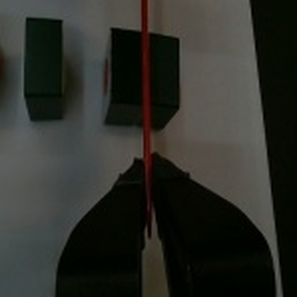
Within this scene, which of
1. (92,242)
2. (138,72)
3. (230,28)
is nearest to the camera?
(92,242)

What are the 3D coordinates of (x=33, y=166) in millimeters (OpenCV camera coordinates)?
(-64, 7, 169)

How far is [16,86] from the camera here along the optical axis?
0.569 feet

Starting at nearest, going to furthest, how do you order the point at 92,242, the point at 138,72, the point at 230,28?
the point at 92,242 → the point at 138,72 → the point at 230,28

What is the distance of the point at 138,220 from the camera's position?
0.090 m

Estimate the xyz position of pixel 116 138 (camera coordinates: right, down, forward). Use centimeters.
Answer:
(-1.9, -0.5, 18.2)

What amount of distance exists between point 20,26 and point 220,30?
13.2cm

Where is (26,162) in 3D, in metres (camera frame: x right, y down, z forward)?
(-0.067, 0.006, 0.169)

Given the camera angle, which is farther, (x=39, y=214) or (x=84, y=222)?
(x=39, y=214)

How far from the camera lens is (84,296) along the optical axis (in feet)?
0.234

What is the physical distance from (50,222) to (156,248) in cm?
5.9

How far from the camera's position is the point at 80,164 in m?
0.176

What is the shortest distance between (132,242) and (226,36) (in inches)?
6.49

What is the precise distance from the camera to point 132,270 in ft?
0.238

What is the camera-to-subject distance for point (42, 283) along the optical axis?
6.34 inches

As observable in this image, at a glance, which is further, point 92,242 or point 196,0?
point 196,0

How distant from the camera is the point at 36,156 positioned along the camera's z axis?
171 millimetres

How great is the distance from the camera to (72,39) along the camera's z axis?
187 mm

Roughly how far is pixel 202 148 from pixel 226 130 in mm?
20

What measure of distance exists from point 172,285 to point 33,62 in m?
0.100

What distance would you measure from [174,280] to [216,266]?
0.137 feet

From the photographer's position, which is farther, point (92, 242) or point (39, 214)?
point (39, 214)

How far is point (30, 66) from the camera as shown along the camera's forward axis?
0.477 feet
